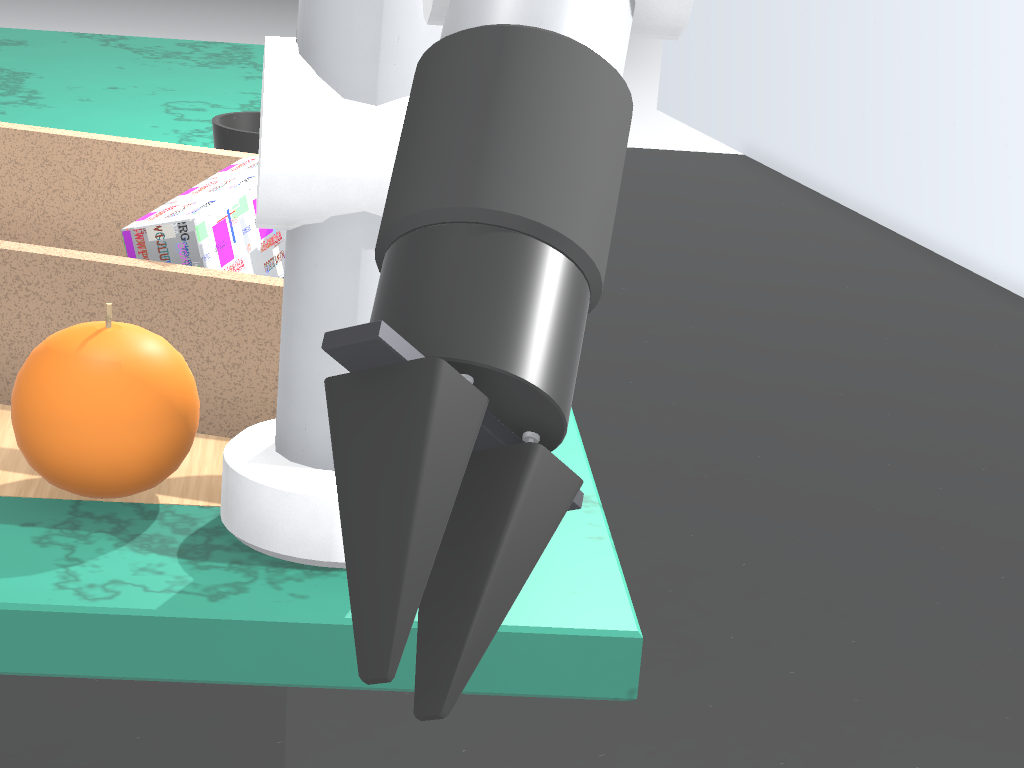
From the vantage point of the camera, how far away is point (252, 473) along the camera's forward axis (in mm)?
1007

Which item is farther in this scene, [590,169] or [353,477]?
[590,169]

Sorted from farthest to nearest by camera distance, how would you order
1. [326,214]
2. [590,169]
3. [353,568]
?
[326,214]
[590,169]
[353,568]

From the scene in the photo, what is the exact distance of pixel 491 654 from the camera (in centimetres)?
96.4

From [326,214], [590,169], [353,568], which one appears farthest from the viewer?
[326,214]

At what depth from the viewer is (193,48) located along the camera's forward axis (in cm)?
211.6

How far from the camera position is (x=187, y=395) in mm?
1046

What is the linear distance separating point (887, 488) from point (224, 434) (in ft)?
8.191

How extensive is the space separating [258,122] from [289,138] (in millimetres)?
534

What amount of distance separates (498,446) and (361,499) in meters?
0.054

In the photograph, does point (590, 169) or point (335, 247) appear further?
point (335, 247)

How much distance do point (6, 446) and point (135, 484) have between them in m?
0.101

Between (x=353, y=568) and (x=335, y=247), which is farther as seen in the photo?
(x=335, y=247)

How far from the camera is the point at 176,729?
8.596 ft

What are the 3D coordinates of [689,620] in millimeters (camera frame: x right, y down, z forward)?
(214, 286, 3020)

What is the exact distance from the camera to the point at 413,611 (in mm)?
672

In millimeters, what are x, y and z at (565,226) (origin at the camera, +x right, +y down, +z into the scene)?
(15, -45, 720)

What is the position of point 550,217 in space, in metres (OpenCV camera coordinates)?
(0.011, -0.048, 0.717)

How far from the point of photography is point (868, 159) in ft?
17.082

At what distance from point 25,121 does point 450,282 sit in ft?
3.724

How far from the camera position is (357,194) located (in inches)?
38.25

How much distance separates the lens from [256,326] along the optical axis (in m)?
1.131

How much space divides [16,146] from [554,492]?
0.759 metres
